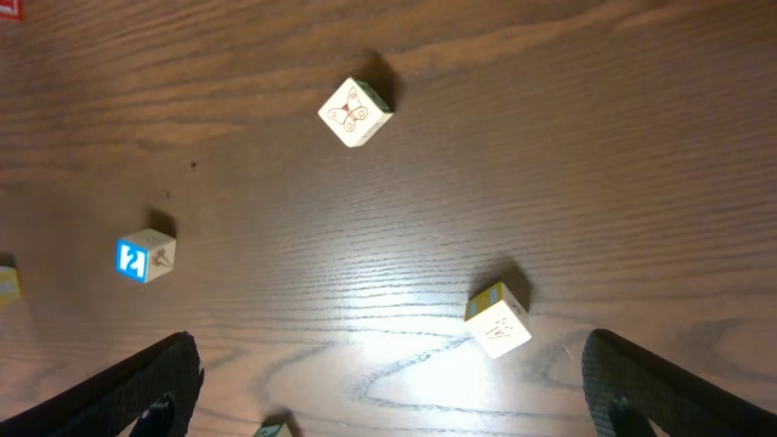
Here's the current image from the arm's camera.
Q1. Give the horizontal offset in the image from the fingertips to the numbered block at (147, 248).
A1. Left by 186 millimetres

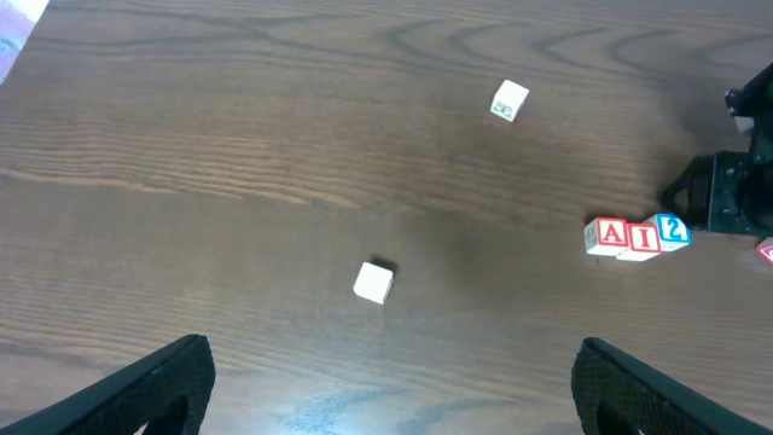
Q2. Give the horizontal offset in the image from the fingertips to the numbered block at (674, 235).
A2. Right by 281 millimetres

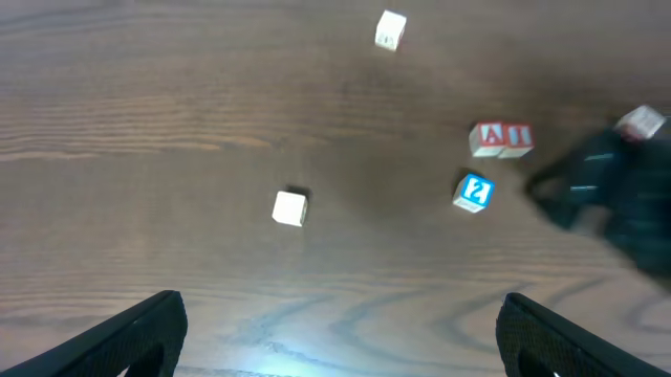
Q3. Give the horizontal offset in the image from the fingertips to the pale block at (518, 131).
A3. Right by 205 millimetres

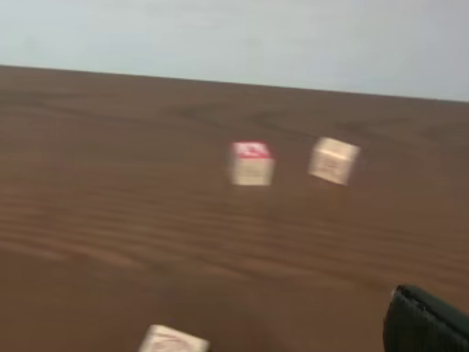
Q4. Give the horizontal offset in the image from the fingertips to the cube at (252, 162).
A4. Right by 68 millimetres

